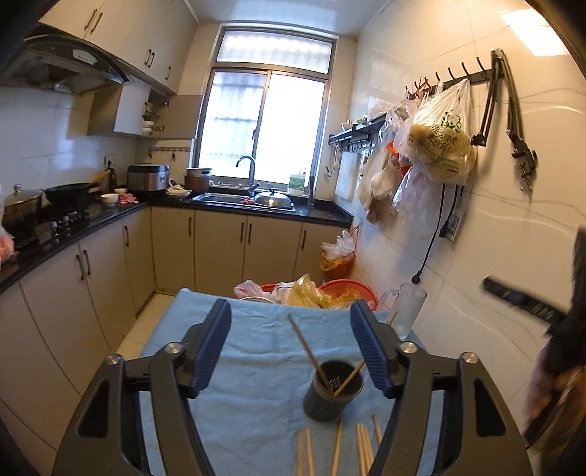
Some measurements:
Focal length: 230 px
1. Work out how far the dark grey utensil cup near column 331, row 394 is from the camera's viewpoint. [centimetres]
28.6 centimetres.
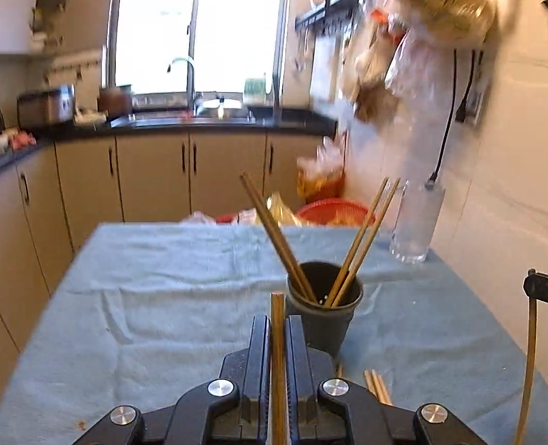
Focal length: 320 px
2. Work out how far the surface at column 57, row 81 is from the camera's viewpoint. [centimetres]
158.3 centimetres.
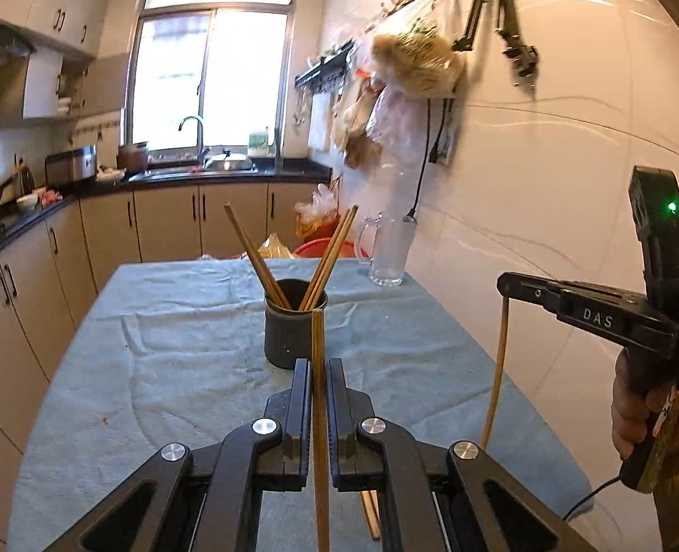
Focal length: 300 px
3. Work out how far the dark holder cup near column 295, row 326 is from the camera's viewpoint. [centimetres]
35.8 centimetres.
